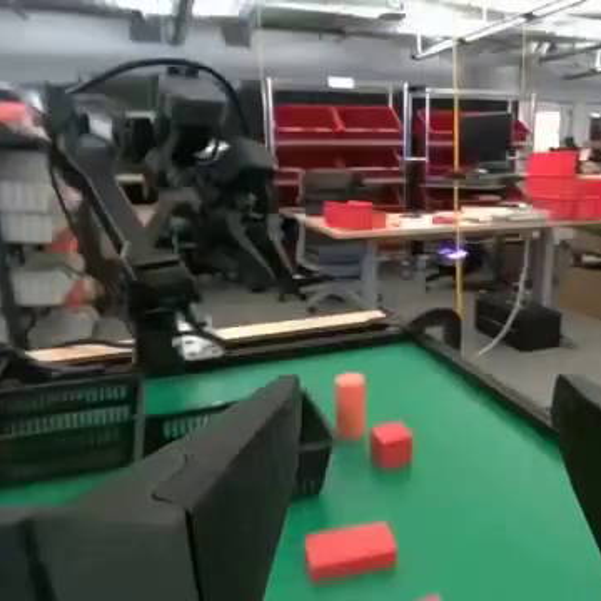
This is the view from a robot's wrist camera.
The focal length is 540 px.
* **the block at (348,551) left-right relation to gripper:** left
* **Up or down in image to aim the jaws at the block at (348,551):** down
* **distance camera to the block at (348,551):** 35.9 cm
